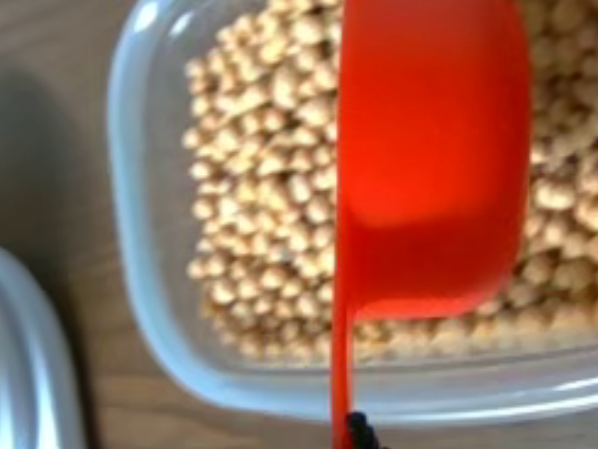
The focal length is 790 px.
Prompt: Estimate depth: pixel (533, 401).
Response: Around 149 millimetres.

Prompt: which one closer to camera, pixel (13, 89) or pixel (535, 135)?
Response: Pixel (535, 135).

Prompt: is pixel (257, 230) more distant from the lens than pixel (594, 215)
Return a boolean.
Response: True

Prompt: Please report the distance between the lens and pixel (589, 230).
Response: Around 163 millimetres.

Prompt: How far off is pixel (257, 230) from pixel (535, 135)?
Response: Around 79 millimetres.

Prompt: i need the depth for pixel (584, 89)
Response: Around 159 millimetres.

